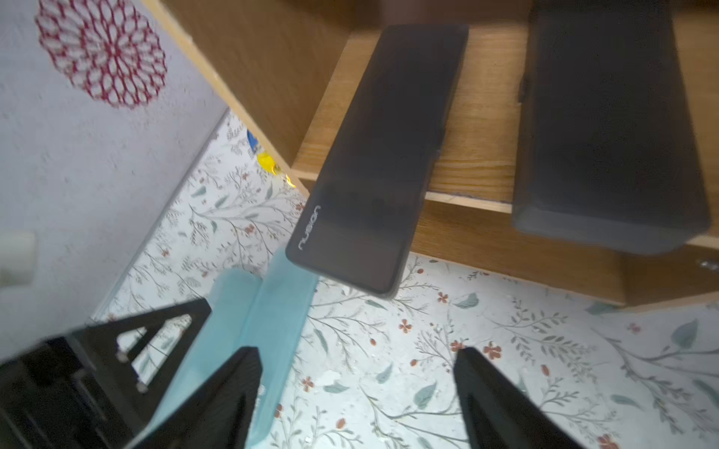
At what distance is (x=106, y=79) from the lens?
447mm

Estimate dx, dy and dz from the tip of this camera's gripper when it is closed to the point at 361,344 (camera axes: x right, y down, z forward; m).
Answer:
(0.007, 0.089, 0.213)

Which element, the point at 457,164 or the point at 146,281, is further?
the point at 146,281

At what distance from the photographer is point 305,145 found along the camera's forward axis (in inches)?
8.53

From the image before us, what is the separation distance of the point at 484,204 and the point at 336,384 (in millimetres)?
255

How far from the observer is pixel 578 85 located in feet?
0.466

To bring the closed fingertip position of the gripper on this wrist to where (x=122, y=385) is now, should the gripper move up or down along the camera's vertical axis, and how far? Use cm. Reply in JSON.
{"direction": "down", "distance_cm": 3.8}

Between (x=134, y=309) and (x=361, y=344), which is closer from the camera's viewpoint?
(x=361, y=344)

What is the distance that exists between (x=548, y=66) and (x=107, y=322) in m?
0.307

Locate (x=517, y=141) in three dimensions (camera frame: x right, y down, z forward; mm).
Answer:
(111, -51, 172)

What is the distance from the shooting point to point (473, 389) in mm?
87

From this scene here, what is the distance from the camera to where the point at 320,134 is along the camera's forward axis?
0.217 metres

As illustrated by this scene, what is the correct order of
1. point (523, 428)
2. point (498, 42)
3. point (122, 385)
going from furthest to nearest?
point (498, 42), point (122, 385), point (523, 428)

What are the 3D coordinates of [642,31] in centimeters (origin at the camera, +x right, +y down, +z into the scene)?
(16.5, -10.2, 14.4)

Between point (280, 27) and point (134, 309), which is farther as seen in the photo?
point (134, 309)

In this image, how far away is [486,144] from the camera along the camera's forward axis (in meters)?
0.180

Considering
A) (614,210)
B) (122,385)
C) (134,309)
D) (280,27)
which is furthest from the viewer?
(134,309)

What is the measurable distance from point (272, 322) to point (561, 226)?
0.324 meters

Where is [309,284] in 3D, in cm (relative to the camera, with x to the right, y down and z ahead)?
(-6.5, 8.2, 35.1)

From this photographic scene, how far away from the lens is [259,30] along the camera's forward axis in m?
0.157

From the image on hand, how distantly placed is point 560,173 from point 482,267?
7.21 inches

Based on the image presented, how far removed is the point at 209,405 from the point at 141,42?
672 millimetres

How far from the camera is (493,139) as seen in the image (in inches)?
7.10

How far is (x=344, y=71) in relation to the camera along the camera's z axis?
239mm

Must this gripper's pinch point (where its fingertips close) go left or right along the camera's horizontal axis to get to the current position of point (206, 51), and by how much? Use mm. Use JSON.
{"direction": "left", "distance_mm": 78}

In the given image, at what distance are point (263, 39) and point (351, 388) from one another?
12.72 inches

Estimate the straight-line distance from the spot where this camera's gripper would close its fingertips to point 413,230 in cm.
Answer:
7.3
